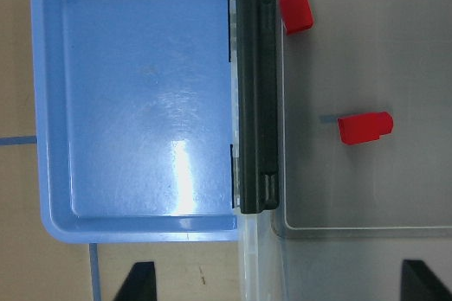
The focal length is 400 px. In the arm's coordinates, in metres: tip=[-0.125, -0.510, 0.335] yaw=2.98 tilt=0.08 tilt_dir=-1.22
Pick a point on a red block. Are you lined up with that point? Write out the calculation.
Red block: pixel (296, 15)
Where the gripper would land: (273, 183)
Error right in the picture ≈ 0.031 m
Error up in the picture ≈ 0.167 m
Picture right, in the arm's axes = (cos(yaw), sin(yaw)) = (cos(2.98), sin(2.98)) = (-0.987, 0.161)
Picture up, in the arm's axes = (-sin(yaw), cos(yaw)) = (-0.161, -0.987)
Move = error right · picture right + error up · picture up = 0.031 · (-0.987, 0.161) + 0.167 · (-0.161, -0.987) = (-0.057, -0.160) m
Goal = tip + move = (-0.125, -0.510) + (-0.057, -0.160) = (-0.182, -0.670) m
Length of the move = √((-0.057)² + (-0.160)²) = 0.170 m
Lined up (within 0.02 m)? 0.170 ≥ 0.02, so no
